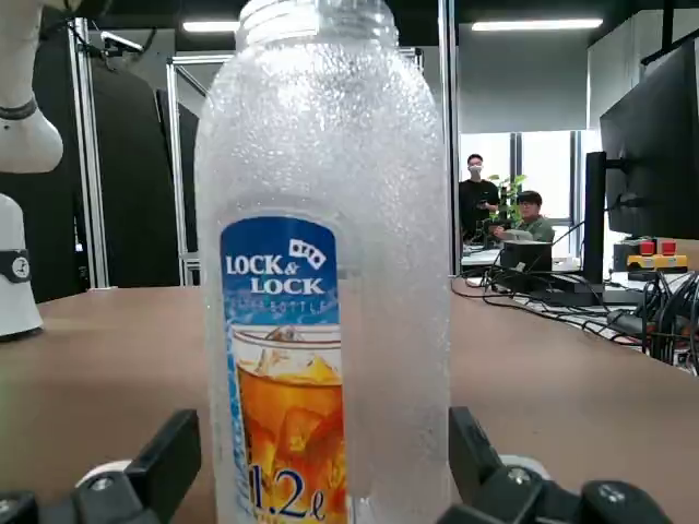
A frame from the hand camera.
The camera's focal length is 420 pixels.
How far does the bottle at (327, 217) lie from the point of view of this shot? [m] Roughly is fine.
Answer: The bottle at (327, 217) sits about 0.12 m away.
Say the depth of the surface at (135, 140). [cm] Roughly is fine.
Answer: The depth is 218 cm.
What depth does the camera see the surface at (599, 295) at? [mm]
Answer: Around 877 mm.
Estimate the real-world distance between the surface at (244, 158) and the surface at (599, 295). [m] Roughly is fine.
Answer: About 0.94 m, straight-line.
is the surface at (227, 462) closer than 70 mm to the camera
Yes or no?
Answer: no
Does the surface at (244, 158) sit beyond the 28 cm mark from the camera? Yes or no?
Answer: no
